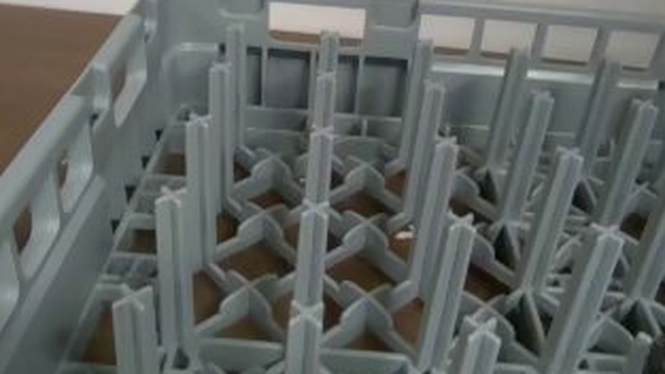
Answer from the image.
- From the camera's viewpoint, is the spot at pixel (192, 311) closer in than the spot at pixel (364, 156)?
= Yep
- Is the spot at pixel (491, 264) nearer to the camera than the spot at pixel (75, 166), or the other way round?
= spot at pixel (75, 166)
- Find out if the spot at pixel (234, 222) is farther than 20 inches from the camera
= Nope
- Camera distance of the spot at pixel (334, 69), in inches?
= 16.5
- I'd like the distance from the camera to the spot at pixel (574, 219). (in inches)
= 15.3
